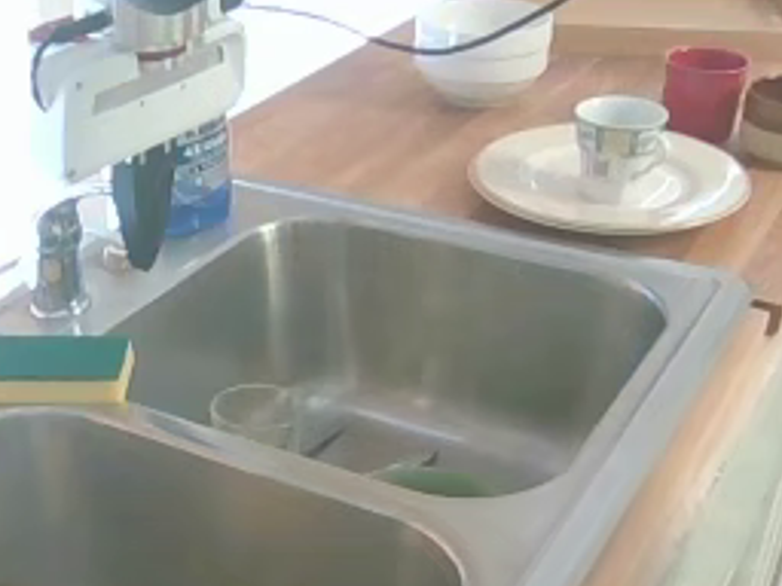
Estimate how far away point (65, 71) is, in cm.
74.1
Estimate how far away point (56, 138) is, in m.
0.757
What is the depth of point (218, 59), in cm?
86.5
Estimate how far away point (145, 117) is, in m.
0.815
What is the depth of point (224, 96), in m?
0.882
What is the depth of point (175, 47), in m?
0.800
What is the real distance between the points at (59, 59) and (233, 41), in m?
0.164
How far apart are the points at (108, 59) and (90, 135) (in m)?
0.049
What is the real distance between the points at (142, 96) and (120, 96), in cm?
1.9
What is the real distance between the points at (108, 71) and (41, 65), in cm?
4.8
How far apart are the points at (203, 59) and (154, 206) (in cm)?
10.8
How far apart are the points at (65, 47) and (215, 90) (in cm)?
14.9
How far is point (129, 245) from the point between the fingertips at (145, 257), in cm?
1.7
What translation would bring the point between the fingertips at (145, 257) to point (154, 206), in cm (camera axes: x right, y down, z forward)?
1.0, -3.4, -2.9
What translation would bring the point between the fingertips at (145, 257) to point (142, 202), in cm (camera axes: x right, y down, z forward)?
0.3, -3.3, -4.4
